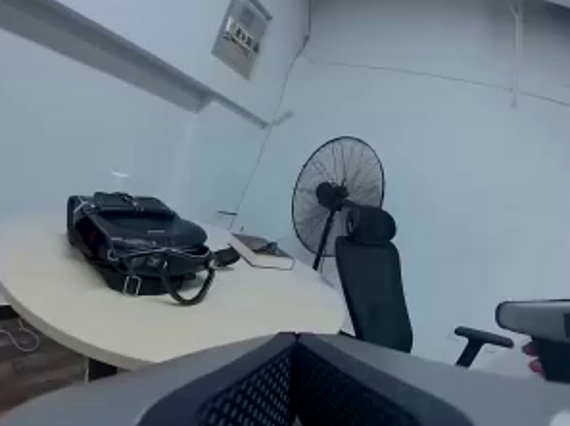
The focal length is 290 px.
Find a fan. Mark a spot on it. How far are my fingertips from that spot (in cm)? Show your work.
Where the fingertips would meet: pixel (312, 328), depth: about 11.0 cm
Fan: pixel (340, 173), depth: about 183.7 cm
Ahead = object depth - fingertip depth = 183.7 - 11.0 = 172.7 cm
Right of the fingertips: about 30.2 cm
Down from the fingertips: about -19.6 cm
Total distance = sqrt(ahead^2 + right^2 + down^2) = sqrt(172.7^2 + 30.2^2 + (-19.6)^2) = 176.4 cm
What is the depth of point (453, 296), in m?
1.680
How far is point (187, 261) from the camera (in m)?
0.558
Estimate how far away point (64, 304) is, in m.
0.376
